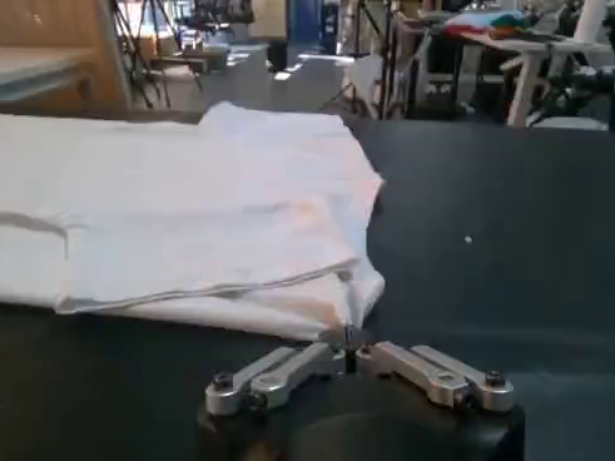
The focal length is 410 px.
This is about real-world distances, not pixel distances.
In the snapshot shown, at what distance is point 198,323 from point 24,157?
1.189 ft

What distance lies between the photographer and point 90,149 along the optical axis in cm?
49.1

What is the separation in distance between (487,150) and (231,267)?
14.13 inches

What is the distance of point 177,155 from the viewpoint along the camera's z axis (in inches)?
18.61

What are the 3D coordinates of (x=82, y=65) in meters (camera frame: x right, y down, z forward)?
(-0.631, -0.461, 1.169)

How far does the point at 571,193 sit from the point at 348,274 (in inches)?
10.46

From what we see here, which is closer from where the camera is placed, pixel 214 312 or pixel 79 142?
pixel 214 312

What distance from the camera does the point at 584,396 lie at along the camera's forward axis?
192 mm

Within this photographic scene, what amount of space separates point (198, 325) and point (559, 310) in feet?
0.730

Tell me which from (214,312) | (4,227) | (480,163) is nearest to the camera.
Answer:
(214,312)

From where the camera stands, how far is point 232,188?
0.392m

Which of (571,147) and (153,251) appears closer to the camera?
(153,251)

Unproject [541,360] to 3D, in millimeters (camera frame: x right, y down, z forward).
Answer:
(127, 70, 213)

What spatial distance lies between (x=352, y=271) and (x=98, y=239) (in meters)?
0.194

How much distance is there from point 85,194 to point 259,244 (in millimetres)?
192

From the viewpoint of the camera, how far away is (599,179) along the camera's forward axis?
0.413 meters

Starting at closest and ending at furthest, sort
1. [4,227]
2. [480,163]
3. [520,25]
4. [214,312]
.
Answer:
[214,312] → [4,227] → [480,163] → [520,25]

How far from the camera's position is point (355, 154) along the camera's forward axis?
46.4cm

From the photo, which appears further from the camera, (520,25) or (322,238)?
(520,25)

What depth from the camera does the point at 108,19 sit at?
1.073 metres

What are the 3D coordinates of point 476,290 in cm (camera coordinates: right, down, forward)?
(11.2, 3.9, 26.3)

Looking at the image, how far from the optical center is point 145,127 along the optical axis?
1.873 ft

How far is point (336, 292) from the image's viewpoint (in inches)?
9.87
